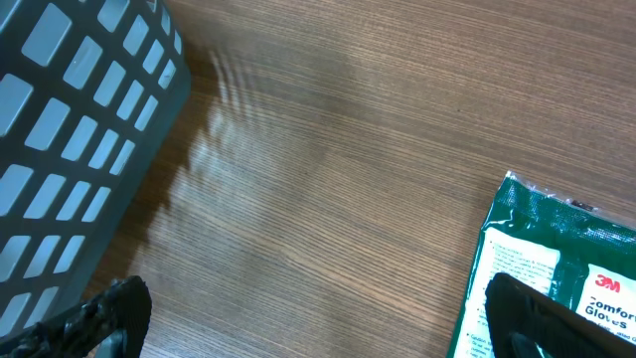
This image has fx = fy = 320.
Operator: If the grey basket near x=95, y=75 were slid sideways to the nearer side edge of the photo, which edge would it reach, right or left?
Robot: left
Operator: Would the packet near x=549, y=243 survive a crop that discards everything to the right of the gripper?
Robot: no
